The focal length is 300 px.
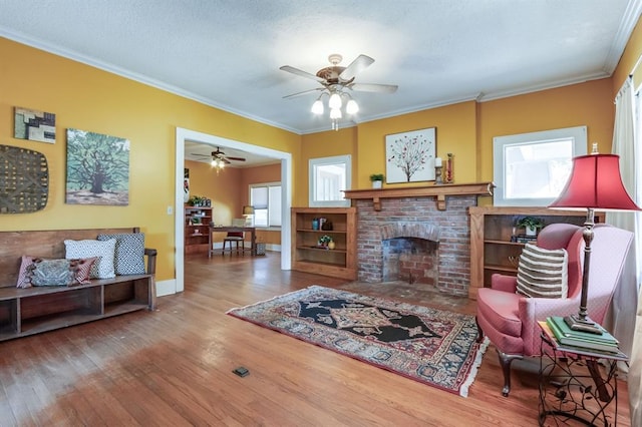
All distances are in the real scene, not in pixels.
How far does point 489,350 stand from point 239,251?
7486 millimetres

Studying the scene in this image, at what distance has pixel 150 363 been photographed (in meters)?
2.27

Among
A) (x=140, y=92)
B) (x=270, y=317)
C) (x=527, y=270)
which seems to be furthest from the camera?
(x=140, y=92)

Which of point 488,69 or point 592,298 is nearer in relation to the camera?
point 592,298

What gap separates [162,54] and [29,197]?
1992mm

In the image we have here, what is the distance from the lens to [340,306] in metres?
3.65

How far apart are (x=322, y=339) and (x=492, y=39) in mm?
3314

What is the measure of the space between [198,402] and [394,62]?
143 inches

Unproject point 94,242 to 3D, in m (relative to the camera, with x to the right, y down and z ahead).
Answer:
(-2.45, 0.31, 3.24)

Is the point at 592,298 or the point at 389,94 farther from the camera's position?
the point at 389,94

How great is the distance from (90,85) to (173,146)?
110 cm

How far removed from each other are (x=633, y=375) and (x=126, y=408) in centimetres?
273

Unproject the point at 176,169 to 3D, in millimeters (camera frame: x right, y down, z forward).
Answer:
(-2062, -621, 4258)

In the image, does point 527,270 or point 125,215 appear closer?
point 527,270

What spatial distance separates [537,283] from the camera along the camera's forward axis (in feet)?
7.45

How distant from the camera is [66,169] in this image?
10.7 feet

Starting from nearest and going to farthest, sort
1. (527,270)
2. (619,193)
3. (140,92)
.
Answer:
1. (619,193)
2. (527,270)
3. (140,92)

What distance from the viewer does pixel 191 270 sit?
5.95 m

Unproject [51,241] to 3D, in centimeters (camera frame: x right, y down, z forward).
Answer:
(-279, 29, 310)

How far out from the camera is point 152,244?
4.03m

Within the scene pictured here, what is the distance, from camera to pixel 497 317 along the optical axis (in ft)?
6.82

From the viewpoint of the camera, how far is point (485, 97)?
4.37 meters

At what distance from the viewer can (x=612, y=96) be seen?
11.8 ft
